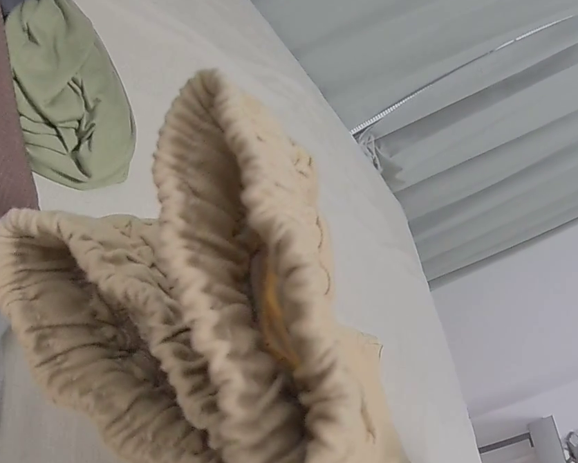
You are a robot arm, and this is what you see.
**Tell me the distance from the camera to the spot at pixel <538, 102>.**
About 1.28 meters.

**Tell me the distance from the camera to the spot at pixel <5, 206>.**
About 0.14 meters.

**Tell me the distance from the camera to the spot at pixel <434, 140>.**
About 1.44 meters.

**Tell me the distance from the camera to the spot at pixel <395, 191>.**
About 1.71 meters.

